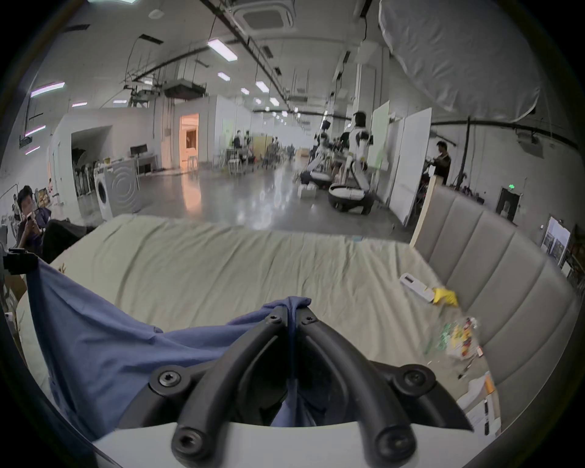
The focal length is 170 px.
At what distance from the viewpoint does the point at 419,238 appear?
2.456 ft

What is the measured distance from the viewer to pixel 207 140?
5725mm

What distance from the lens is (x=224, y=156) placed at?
6.021m

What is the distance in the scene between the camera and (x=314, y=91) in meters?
5.495

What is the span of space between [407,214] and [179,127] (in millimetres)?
8337

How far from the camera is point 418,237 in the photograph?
0.753 metres

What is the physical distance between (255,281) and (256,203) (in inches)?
93.14

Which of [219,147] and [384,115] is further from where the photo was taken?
[219,147]

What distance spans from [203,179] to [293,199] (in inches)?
113.06

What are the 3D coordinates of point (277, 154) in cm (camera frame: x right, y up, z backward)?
(-59.8, 305.4, -612.1)

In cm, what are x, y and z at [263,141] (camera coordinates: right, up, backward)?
(-112.1, 352.2, -593.9)

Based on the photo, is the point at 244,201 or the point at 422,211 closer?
the point at 422,211

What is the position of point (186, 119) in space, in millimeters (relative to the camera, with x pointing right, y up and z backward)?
(-4474, 4833, -5307)

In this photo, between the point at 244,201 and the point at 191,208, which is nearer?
the point at 191,208

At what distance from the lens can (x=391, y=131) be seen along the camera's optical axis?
288.4cm

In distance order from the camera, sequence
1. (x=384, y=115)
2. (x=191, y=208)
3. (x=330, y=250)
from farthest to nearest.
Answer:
(x=384, y=115) > (x=191, y=208) > (x=330, y=250)

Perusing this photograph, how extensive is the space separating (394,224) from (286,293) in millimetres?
2474

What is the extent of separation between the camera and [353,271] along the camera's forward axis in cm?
59.9

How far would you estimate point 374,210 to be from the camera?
288.9 centimetres

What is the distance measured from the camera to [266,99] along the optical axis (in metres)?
5.678

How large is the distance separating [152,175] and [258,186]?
4.807m

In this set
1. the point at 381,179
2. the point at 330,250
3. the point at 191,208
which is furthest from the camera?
the point at 381,179

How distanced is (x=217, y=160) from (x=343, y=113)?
5.354 metres
